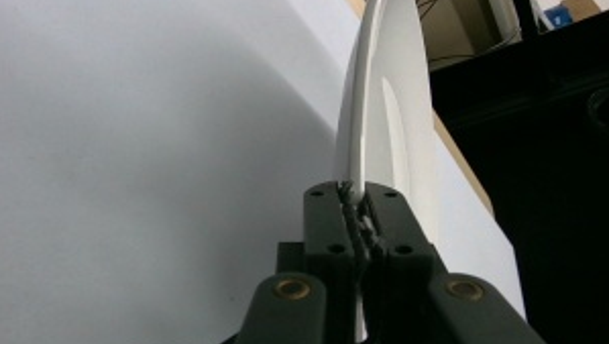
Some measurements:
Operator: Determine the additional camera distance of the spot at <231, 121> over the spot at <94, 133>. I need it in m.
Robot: Around 0.067 metres
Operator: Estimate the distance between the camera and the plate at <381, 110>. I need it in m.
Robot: Around 0.243 metres
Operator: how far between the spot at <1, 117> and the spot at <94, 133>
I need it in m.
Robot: Around 0.029 metres
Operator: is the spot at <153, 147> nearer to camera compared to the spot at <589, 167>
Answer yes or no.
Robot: Yes
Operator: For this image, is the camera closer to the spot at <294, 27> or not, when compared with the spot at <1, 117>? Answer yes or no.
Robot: No
